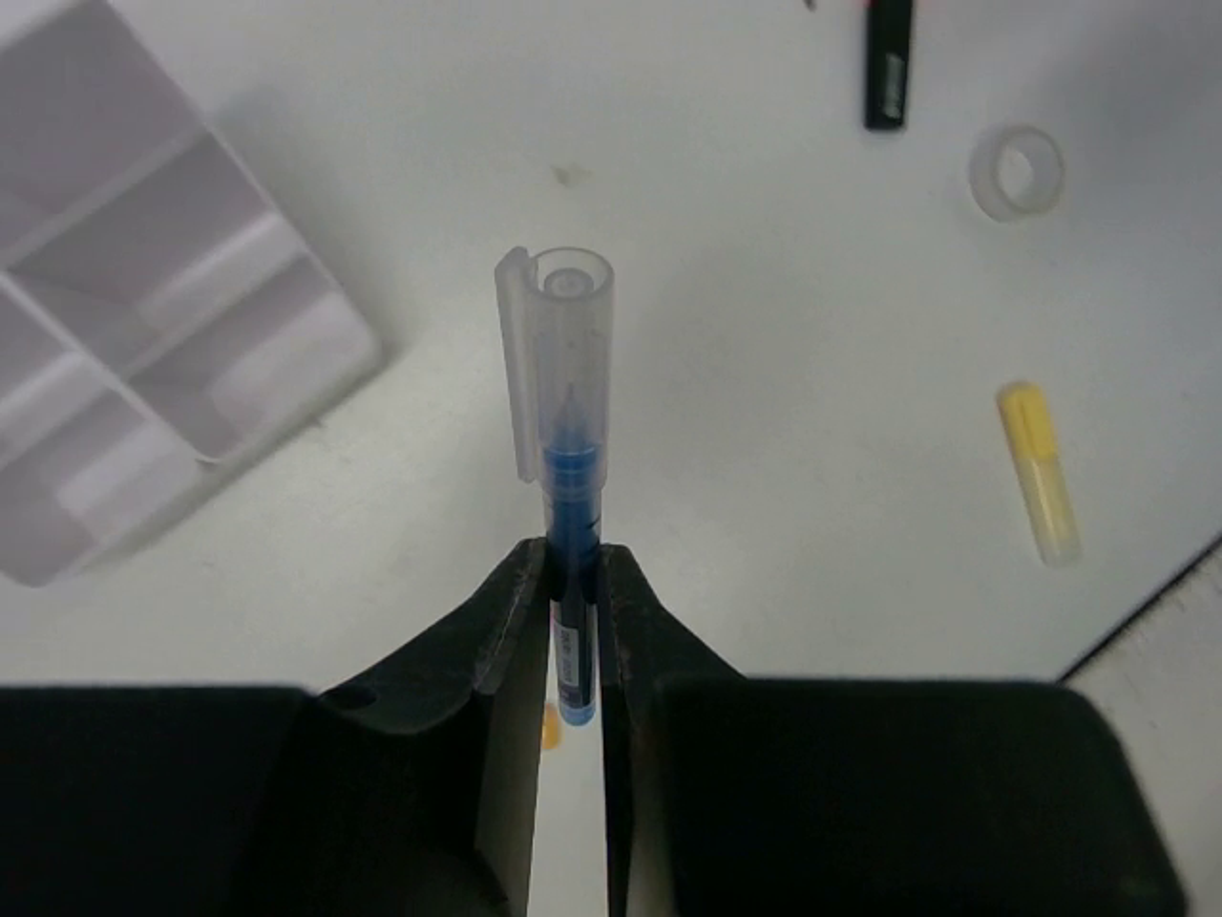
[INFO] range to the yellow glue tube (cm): 45
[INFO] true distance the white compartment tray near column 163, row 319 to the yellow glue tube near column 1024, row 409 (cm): 49
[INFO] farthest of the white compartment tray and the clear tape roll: clear tape roll
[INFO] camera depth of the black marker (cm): 42
